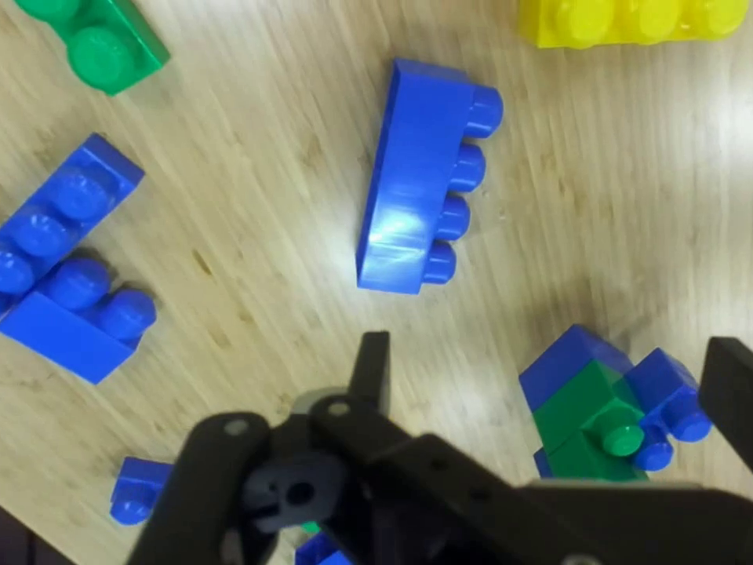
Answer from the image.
I'm wondering whether the blue brick located at (442, 108) is less wide than 130 millimeters. yes
Let me know the depth of the green brick located at (592, 406). 376 millimeters
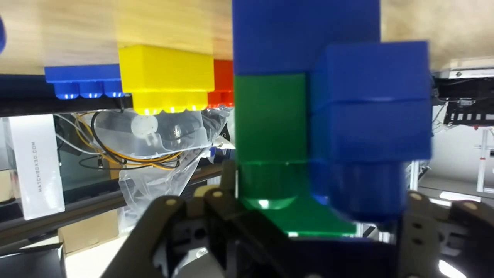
I'm wondering whether the green brick located at (270, 95) is less wide than 64 millimeters. yes
Let me know the depth of the green brick located at (270, 95). 129 millimeters
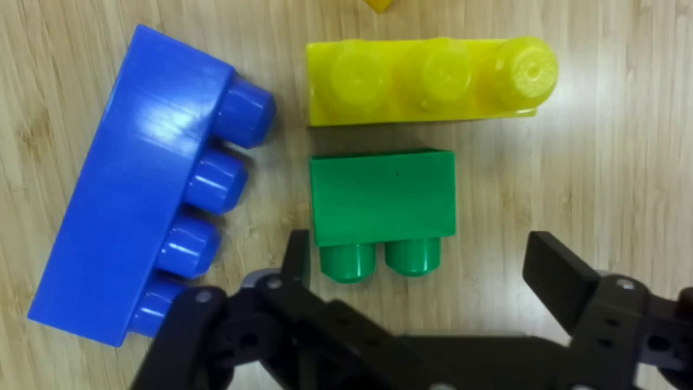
I'm wondering whether the green lego located at (383, 194) is less wide than 80 millimeters. yes
Let me know the depth of the green lego located at (383, 194). 164 millimeters
